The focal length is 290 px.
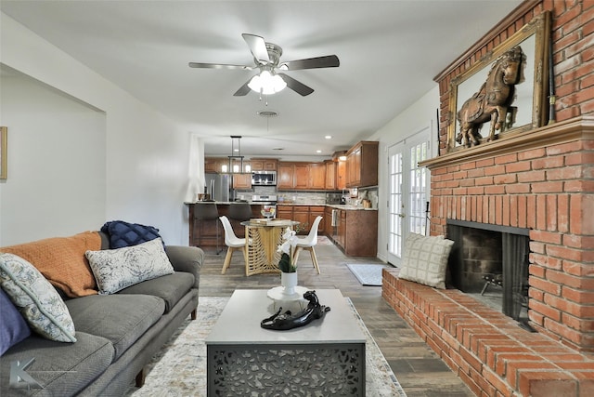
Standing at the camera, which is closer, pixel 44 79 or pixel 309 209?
pixel 44 79

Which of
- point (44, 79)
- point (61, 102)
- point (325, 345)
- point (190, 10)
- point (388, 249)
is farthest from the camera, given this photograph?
point (388, 249)

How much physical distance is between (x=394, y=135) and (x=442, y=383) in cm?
365

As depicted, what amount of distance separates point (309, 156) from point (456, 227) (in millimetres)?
6531

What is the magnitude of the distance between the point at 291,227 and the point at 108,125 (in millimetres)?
2682

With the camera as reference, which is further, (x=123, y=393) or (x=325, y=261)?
(x=325, y=261)

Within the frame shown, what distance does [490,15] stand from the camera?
79.7 inches

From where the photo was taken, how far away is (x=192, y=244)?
20.4 feet

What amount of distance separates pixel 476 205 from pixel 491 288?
2.42 ft

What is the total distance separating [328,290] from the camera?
2201mm

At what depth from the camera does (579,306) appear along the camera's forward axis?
4.78ft

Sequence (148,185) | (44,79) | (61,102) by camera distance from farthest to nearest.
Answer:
(148,185) > (61,102) > (44,79)

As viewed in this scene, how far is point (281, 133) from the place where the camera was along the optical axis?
5.89m

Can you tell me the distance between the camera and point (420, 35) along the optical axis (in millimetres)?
2271

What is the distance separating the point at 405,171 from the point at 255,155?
5412mm

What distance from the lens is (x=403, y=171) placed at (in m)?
4.32

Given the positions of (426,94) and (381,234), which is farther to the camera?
(381,234)

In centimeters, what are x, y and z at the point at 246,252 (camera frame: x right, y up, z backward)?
(-73, -78, -420)

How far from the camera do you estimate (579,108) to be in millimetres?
1565

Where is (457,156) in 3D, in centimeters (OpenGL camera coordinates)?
(136, 35, -248)

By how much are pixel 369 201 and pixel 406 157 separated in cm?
201

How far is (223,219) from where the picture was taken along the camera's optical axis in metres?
4.44

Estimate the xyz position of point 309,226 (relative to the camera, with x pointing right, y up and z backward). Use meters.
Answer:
(0.36, -0.81, -8.44)
